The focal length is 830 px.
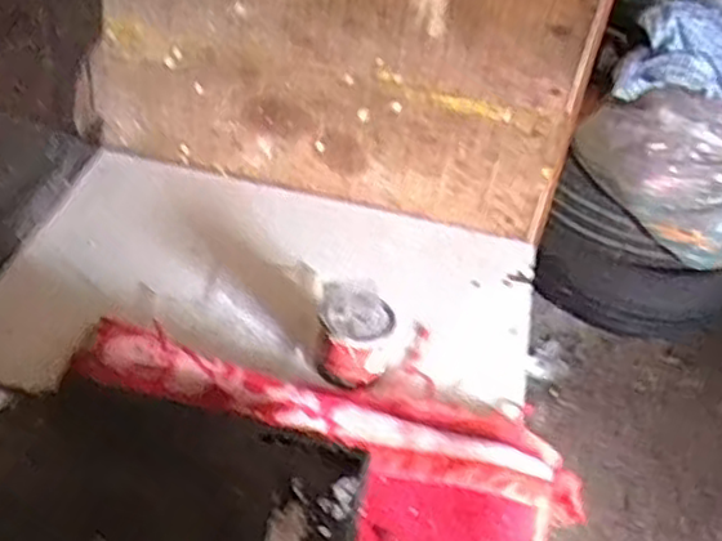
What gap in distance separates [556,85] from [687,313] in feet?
3.540

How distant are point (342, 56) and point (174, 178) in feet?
0.827

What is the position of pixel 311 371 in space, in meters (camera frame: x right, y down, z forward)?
(-0.049, 0.100, 0.824)

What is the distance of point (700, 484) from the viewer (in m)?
1.607

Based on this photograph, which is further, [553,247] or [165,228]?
[553,247]

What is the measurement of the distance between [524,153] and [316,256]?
0.852 ft

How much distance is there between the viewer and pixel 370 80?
922 millimetres

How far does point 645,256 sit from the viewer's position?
169.6 cm

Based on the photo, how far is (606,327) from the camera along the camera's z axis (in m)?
1.825

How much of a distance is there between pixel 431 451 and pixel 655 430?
108.4cm

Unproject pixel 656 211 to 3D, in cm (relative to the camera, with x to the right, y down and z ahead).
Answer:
(56.0, -11.1, 160.3)

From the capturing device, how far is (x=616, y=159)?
156.6cm

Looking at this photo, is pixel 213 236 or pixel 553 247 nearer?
pixel 213 236

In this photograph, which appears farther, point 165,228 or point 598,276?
point 598,276

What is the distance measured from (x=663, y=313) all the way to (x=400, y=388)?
1153mm

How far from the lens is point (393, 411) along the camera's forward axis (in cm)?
77.0

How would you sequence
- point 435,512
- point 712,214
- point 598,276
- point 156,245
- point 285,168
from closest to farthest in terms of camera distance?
point 435,512, point 156,245, point 285,168, point 712,214, point 598,276

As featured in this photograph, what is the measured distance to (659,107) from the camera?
1.510m

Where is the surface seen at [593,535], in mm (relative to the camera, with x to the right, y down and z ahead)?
(406, 463, 1475)

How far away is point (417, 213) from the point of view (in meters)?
1.012

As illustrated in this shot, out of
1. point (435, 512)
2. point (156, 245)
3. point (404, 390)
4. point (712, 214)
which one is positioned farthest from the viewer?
point (712, 214)

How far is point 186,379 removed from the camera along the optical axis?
2.395 ft

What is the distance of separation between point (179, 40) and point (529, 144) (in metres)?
0.410
